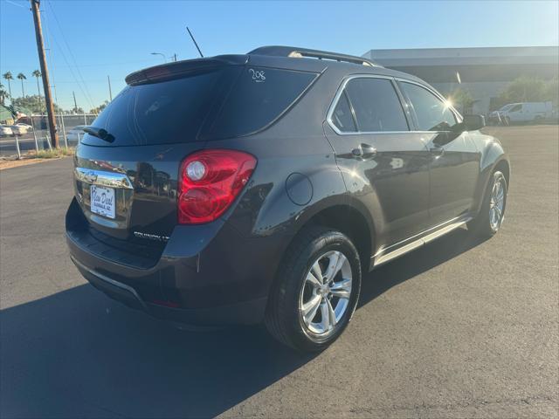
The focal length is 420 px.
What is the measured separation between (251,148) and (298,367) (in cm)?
143

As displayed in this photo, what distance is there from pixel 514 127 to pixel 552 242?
1326 inches

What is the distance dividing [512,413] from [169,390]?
1899 mm

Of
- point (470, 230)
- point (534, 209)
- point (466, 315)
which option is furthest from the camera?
point (534, 209)

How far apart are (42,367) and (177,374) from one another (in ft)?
3.01

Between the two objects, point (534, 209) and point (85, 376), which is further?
point (534, 209)

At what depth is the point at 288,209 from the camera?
239cm

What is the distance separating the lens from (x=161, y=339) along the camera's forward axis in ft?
10.0

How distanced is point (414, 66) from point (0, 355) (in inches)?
2106

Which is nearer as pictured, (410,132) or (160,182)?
(160,182)

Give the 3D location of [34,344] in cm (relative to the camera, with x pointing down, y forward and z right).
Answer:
(97, 302, -177)

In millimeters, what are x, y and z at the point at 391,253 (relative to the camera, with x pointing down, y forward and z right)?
(359, 3410, 912)

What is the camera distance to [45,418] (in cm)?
228

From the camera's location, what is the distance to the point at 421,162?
3523 millimetres

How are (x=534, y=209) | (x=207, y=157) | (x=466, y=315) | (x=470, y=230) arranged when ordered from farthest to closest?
(x=534, y=209)
(x=470, y=230)
(x=466, y=315)
(x=207, y=157)

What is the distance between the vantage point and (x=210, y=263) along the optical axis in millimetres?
2166

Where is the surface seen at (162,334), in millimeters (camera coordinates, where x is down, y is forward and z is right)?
(931, 3115, -866)

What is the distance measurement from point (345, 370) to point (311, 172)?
1.26 m

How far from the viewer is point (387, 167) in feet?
10.2

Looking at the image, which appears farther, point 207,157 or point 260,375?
point 260,375

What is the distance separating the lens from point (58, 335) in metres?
3.13

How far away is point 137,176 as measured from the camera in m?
2.41

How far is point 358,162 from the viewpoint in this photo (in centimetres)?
288
